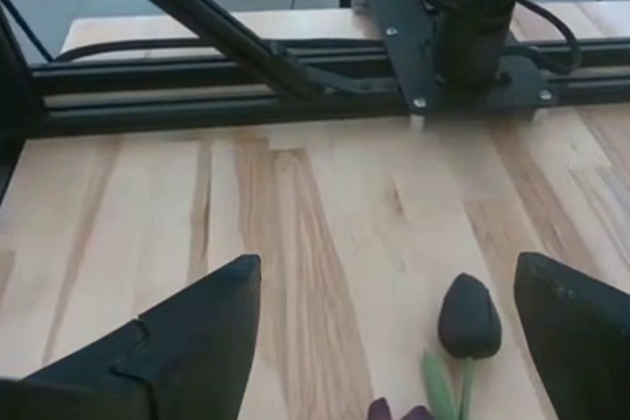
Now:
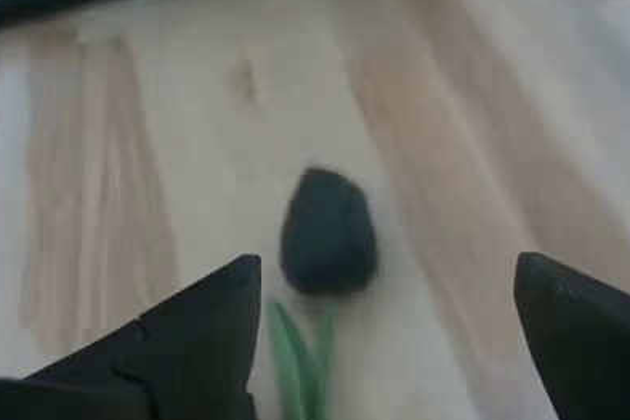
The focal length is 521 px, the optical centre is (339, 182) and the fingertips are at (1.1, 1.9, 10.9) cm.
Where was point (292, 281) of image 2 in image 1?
[449, 346]
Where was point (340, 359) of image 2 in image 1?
[476, 403]
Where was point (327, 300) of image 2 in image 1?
[469, 362]
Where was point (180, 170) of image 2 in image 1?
[353, 256]
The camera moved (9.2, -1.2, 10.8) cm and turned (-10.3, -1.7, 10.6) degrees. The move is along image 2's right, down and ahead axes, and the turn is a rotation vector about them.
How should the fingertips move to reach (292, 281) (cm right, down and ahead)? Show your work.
Same point in image 1: (449, 346)
Lens distortion: small
Without the rotation = (449, 346) rotated by (10.3, 1.7, -10.6) degrees = (480, 225)
Parallax in x = 480 - 292 = 188 px
Pixels from centre = 480 - 339 = 141 px
Depth = (focal length * move right - pixels from centre * move ahead) / parallax = (521 * 9.2 - 141 * 10.8) / 188 = (4793.2 - 1522.8) / 188 = 3270.4 / 188 = 17.4 cm
Right of the camera = (x - centre x) * depth / focal length = (292 - 339) * 17.4 / 521 = -1.6 cm
Down from the camera = (y - centre y) * depth / focal length = (281 - 182) * 17.4 / 521 = 3.3 cm
Offset = (right, down, depth) - fingertips = (-1.6, 3.3, 17.4) - (1.1, 1.9, 10.9) = (-2.7, 1.4, 6.5) cm
Is that point where the fingertips would close? no
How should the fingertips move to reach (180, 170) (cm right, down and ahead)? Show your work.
Same point in image 1: (353, 256)
Lens distortion: small
Without the rotation = (353, 256) rotated by (10.3, 1.7, -10.6) degrees = (373, 157)
Parallax in x = 373 - 180 = 193 px
Pixels from centre = 373 - 339 = 34 px
Depth = (focal length * move right - pixels from centre * move ahead) / parallax = (521 * 9.2 - 34 * 10.8) / 193 = (4793.2 - 367.2) / 193 = 4426 / 193 = 22.9 cm
Right of the camera = (x - centre x) * depth / focal length = (180 - 339) * 22.9 / 521 = -7.0 cm
Down from the camera = (y - centre y) * depth / focal length = (170 - 182) * 22.9 / 521 = -0.5 cm
Offset = (right, down, depth) - fingertips = (-7.0, -0.5, 22.9) - (1.1, 1.9, 10.9) = (-8.1, -2.4, 12.0) cm
Is that point where the fingertips would close? no
